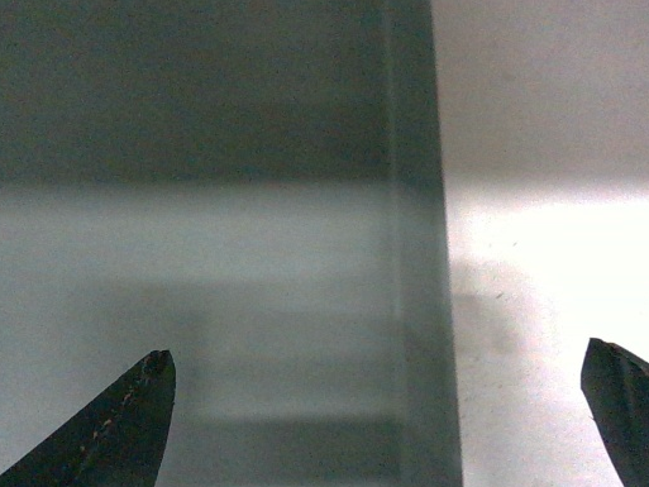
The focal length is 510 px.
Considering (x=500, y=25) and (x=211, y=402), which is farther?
(x=500, y=25)

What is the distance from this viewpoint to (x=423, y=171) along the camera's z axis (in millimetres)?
121

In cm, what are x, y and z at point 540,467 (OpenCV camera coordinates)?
(4.9, 5.1, 11.4)

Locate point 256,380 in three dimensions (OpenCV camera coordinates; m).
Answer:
(-0.016, 0.031, 0.116)

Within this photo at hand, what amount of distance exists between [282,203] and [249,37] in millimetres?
47

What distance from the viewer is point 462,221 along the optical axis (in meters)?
0.12

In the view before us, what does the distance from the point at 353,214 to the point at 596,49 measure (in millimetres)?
79

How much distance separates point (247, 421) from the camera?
0.12 metres

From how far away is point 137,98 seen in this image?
0.429 ft

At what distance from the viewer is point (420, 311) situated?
0.12 meters

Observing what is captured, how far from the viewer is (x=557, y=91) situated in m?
0.13

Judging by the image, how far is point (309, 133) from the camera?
127mm

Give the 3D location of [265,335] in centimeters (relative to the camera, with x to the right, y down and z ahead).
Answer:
(-1.4, 2.2, 11.9)

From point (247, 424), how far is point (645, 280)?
10.4 cm

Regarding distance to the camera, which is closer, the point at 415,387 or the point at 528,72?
the point at 415,387

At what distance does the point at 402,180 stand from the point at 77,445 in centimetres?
8.3

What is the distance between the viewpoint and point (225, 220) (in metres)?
0.12

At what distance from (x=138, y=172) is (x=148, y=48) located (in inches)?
1.44

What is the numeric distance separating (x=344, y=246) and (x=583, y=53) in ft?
0.27

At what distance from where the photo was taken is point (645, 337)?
11.6 cm
